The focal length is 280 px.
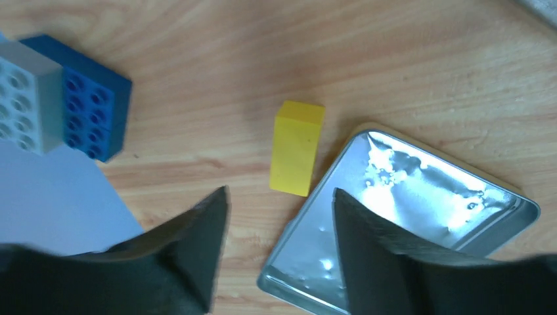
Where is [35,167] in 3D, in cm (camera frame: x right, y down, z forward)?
(-19.2, 0.5, 21.7)

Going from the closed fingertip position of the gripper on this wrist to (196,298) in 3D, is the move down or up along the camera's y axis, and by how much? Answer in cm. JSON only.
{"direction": "down", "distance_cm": 2.7}

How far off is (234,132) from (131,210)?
14.8 centimetres

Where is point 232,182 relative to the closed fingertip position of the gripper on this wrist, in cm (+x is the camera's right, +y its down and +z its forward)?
(-3.7, 0.0, 6.6)

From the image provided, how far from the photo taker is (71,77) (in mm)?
168

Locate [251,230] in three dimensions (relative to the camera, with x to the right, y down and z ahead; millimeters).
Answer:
(-27, 59, 240)

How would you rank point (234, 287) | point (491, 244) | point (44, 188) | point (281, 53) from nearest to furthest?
point (281, 53) < point (491, 244) < point (44, 188) < point (234, 287)

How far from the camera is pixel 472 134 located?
0.506ft

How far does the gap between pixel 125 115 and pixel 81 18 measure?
6.3 cm

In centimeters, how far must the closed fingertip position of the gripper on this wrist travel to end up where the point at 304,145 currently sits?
2.9

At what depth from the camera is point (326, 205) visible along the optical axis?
0.662ft

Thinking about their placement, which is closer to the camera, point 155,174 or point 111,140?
point 111,140

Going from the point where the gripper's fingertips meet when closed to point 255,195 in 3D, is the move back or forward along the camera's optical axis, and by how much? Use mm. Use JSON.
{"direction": "forward", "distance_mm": 67}

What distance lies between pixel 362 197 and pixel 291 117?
8.1cm

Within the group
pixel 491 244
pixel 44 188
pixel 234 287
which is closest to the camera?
pixel 491 244

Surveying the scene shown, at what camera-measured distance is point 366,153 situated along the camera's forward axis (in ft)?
0.56

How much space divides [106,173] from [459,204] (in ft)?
0.89

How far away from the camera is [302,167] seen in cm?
16.2

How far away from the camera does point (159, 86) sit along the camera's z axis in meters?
0.18

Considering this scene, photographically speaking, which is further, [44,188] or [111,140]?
[44,188]

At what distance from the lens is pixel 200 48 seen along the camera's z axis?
163 mm

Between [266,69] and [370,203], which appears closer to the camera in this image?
[266,69]

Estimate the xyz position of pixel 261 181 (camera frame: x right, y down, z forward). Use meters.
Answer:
(-0.016, 0.016, 0.207)

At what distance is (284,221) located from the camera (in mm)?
225

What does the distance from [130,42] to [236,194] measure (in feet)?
0.41

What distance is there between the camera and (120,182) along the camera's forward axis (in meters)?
0.25

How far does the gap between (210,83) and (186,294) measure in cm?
12.7
